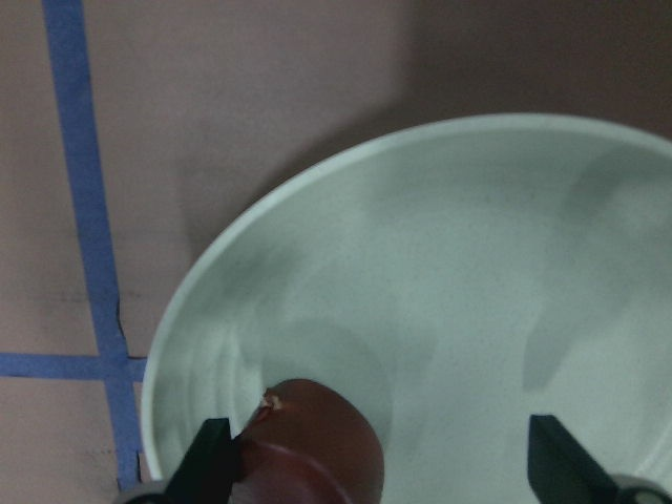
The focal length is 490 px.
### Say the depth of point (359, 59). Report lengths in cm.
Measured from the camera, point (359, 59) is 12.8 cm away.

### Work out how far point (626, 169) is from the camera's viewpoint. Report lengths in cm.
The distance from the camera to point (626, 169) is 12.0 cm.

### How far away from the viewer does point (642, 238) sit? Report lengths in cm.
Point (642, 238) has a depth from the camera of 14.0 cm.

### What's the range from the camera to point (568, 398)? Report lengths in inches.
Seen from the camera, point (568, 398) lies at a depth of 6.5 in.

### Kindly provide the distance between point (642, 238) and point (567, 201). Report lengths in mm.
The distance from point (642, 238) to point (567, 201) is 26 mm.

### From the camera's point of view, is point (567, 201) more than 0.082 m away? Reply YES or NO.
YES

